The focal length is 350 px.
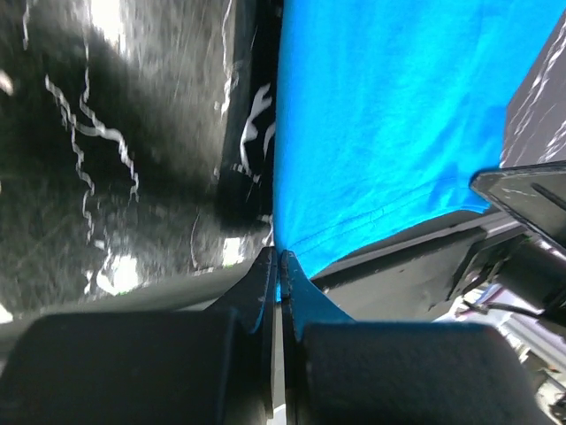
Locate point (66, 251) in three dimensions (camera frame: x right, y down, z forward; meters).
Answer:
(-0.076, 0.012, 0.119)

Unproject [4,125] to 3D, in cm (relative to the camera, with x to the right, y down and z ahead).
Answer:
(-7.6, -2.4, 9.2)

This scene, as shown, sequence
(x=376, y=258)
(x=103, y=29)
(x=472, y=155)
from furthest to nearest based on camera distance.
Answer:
(x=376, y=258) > (x=472, y=155) > (x=103, y=29)

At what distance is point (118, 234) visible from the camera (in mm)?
127

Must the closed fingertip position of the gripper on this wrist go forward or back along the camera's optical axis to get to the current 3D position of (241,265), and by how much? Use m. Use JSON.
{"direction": "forward", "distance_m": 0.024}

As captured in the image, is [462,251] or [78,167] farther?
[462,251]

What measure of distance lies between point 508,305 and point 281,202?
393mm

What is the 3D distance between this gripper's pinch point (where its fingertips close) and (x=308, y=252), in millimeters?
23

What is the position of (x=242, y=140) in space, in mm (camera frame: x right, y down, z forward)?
(-16, -30, 136)

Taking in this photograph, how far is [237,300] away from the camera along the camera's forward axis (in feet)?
0.294

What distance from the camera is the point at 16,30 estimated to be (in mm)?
84

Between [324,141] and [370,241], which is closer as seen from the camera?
[324,141]

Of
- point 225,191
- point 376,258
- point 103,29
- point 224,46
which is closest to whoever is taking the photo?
point 103,29

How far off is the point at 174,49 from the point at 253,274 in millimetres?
75

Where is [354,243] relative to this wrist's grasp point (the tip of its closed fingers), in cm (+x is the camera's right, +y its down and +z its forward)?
(4.1, -0.4, 4.3)

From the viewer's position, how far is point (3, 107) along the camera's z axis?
9.0 cm

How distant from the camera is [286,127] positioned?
132 millimetres

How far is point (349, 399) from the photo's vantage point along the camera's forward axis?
0.096 ft

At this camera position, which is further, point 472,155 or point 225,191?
point 472,155

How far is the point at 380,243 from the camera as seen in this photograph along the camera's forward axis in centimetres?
25.8

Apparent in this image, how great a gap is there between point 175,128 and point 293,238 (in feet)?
0.228

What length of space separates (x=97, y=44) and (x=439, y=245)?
0.974ft

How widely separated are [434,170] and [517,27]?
8.8 cm

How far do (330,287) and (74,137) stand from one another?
0.579ft

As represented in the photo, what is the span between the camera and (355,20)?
128mm

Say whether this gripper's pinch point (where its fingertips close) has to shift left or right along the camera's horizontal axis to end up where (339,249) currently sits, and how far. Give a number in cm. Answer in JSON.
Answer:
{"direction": "right", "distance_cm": 3.1}

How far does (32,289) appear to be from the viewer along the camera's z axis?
12.0 cm
